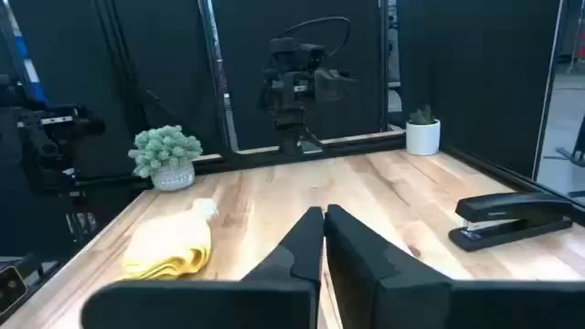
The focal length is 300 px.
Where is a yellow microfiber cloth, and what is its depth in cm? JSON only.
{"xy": [169, 248], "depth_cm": 38.5}
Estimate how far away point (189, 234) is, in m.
0.416
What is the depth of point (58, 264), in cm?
44.3
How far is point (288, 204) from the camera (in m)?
0.549
